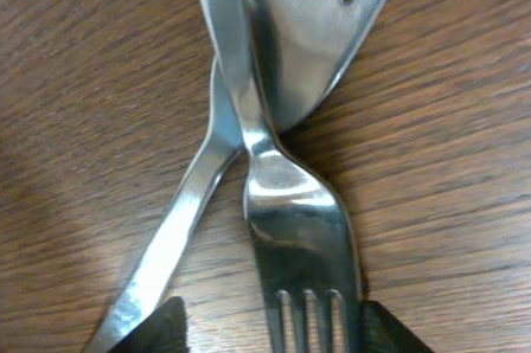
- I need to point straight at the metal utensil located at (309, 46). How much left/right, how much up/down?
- 8 millimetres to the right; 63 millimetres up.
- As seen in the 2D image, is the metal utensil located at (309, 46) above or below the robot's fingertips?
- Above.
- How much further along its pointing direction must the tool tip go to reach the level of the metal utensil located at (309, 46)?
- 10 millimetres.
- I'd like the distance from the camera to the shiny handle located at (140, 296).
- 122 millimetres.
